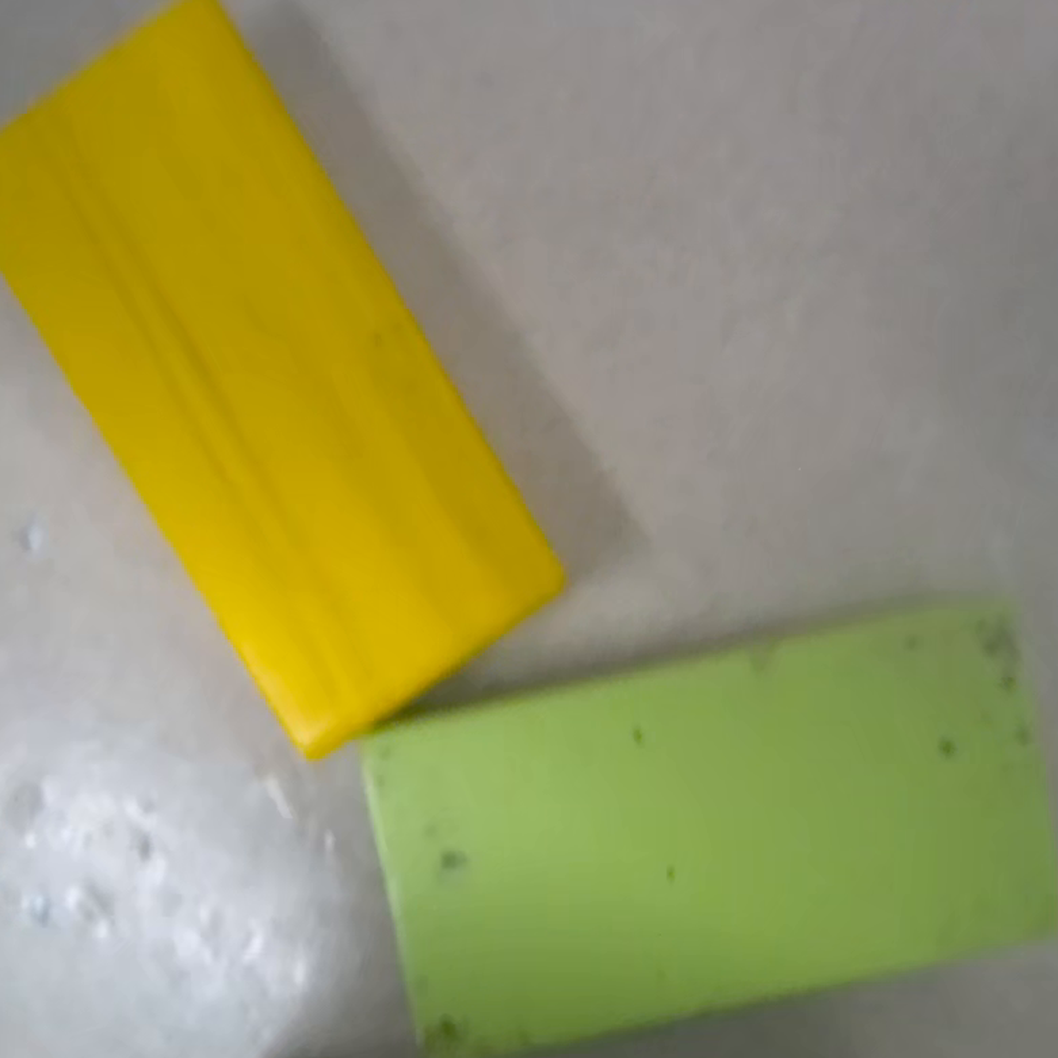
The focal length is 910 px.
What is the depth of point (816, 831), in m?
0.083
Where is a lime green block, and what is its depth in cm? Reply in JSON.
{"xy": [767, 821], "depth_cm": 8.3}
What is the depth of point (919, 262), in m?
0.093
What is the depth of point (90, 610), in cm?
9.6
